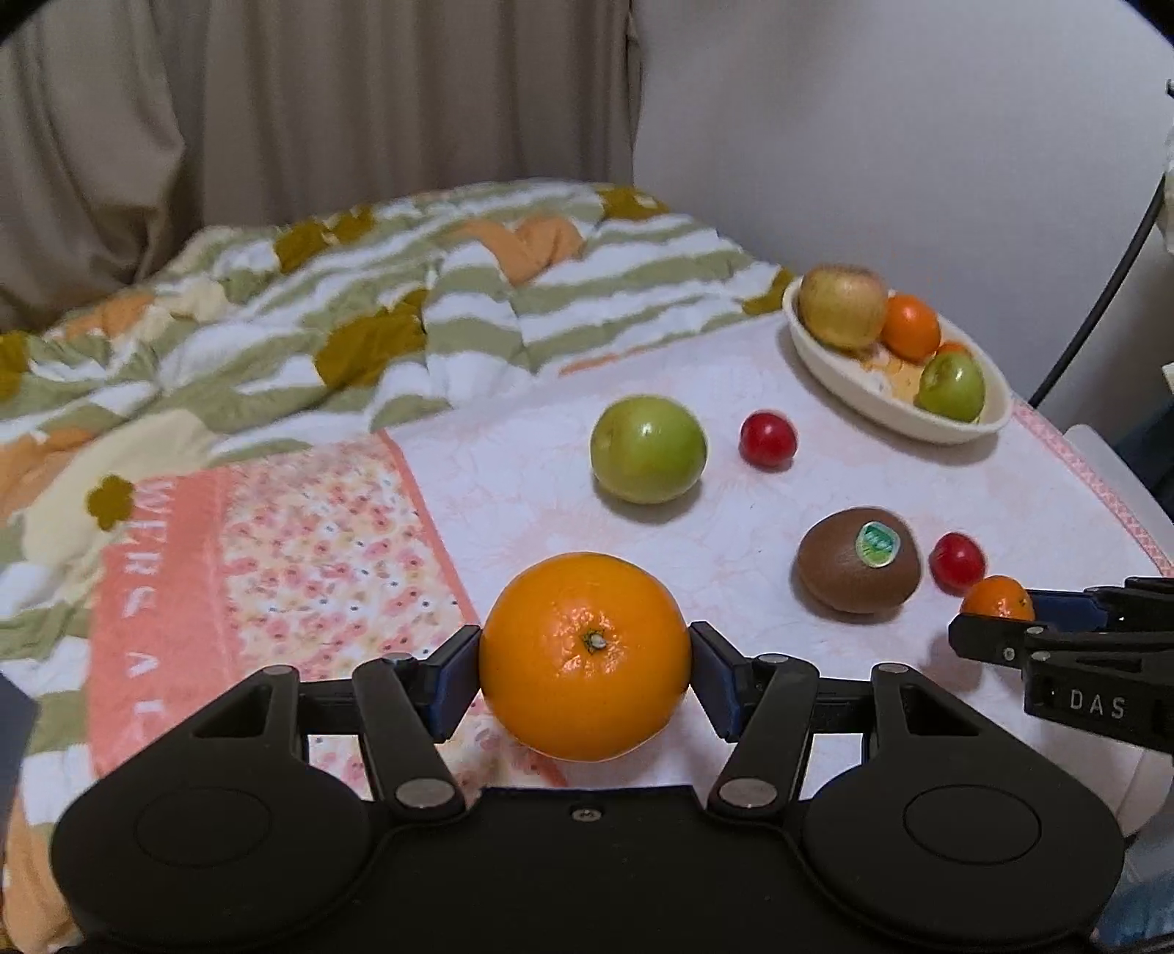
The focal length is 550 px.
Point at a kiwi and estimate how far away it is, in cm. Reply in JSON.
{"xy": [858, 561], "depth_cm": 21.5}
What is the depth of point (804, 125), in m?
0.805
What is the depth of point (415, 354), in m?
0.588
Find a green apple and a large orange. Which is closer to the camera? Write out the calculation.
Green apple: pixel (650, 448), depth ≈ 24.3 cm
Large orange: pixel (585, 641), depth ≈ 12.6 cm
Depths: 12.6 < 24.3
Closer: large orange
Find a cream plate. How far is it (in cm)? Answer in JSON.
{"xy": [858, 385], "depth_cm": 30.7}
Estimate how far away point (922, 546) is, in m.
0.271
